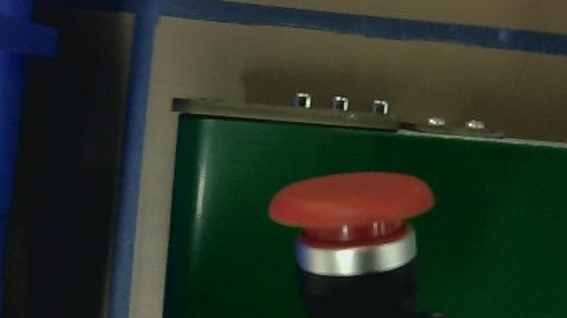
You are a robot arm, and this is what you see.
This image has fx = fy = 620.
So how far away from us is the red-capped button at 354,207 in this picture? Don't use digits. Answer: six inches
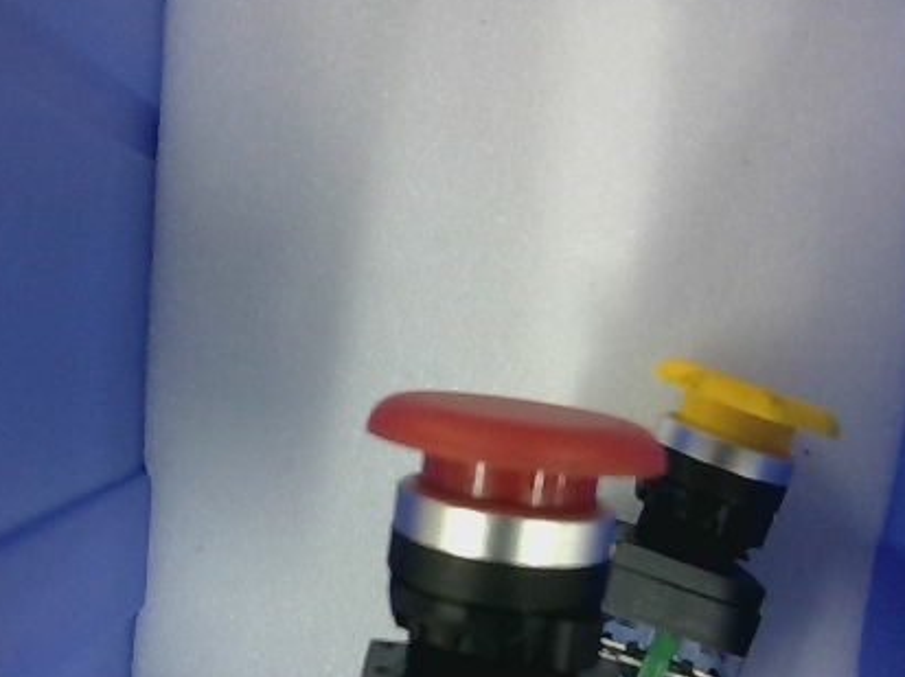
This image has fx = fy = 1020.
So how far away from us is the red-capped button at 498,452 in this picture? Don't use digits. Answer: five inches
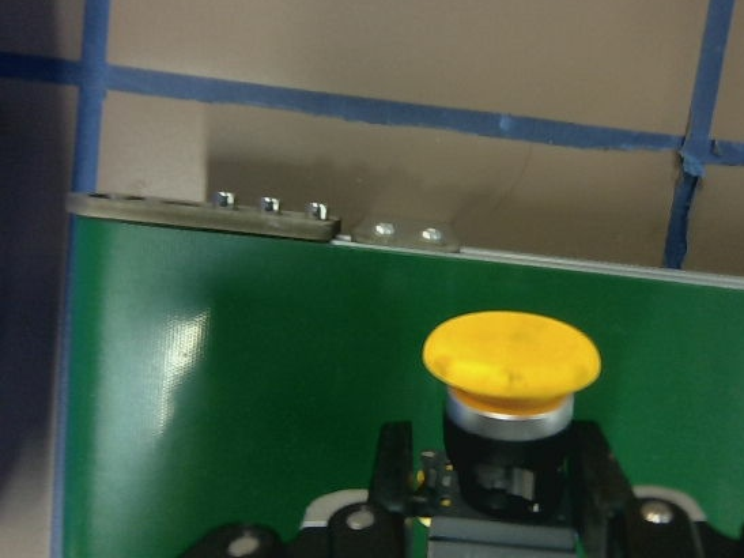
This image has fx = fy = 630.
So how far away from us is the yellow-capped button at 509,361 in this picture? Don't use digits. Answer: five inches
